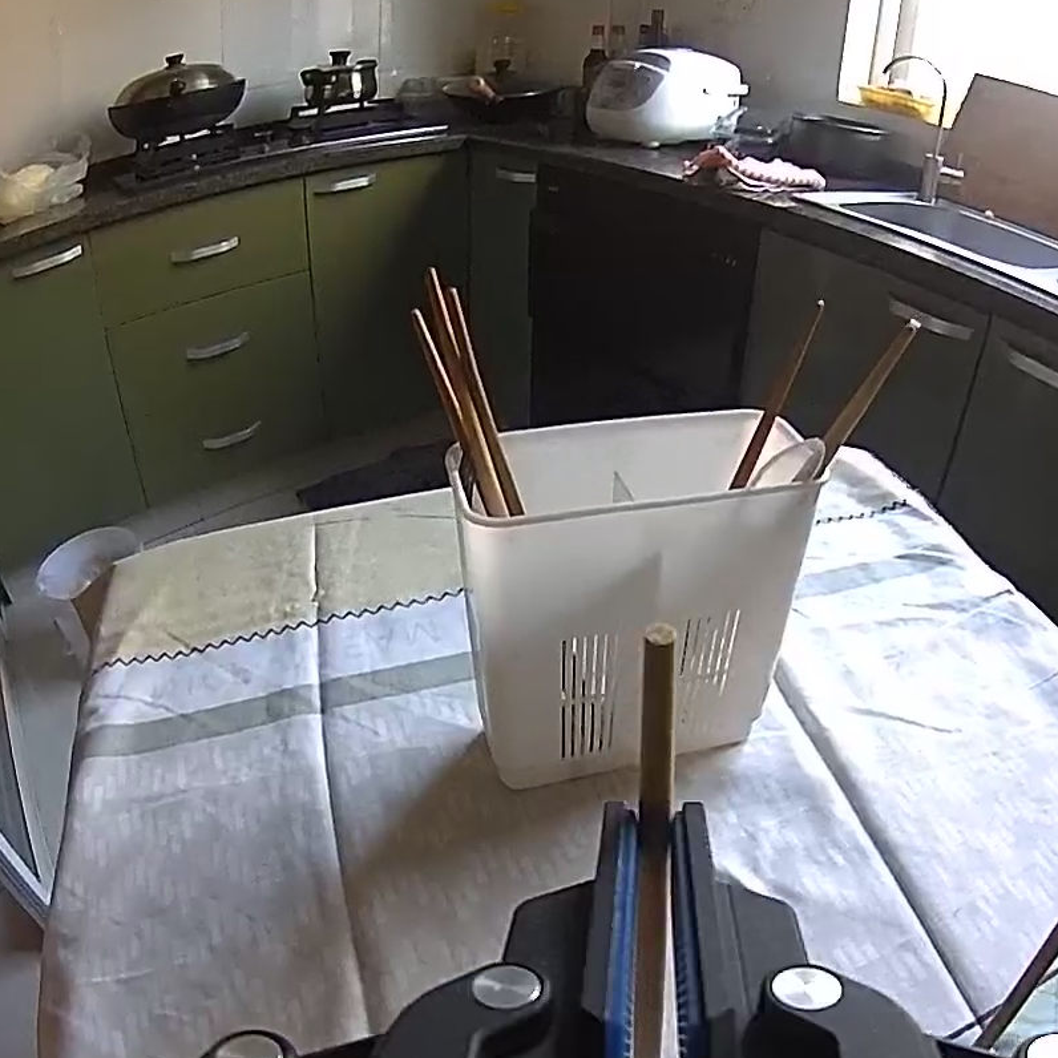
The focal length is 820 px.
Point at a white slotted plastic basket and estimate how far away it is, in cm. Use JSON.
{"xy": [637, 529], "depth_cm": 29.8}
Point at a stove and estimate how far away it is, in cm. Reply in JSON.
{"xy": [378, 121], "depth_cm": 161.7}
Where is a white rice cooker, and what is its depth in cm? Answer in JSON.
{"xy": [651, 97], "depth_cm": 137.3}
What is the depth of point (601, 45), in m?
1.745
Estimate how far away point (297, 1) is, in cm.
150.7
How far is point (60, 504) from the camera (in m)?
1.441
